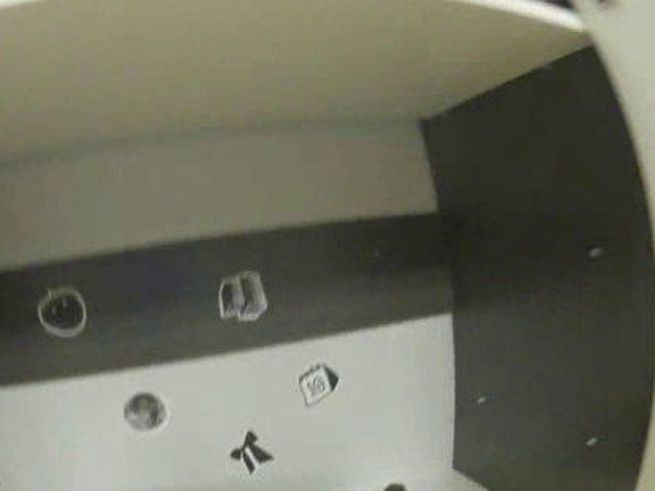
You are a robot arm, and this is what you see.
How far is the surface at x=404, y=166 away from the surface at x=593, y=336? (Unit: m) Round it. About 0.27 meters.
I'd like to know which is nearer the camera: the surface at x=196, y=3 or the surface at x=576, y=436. The surface at x=196, y=3.
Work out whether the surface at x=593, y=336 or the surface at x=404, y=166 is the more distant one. Farther: the surface at x=404, y=166
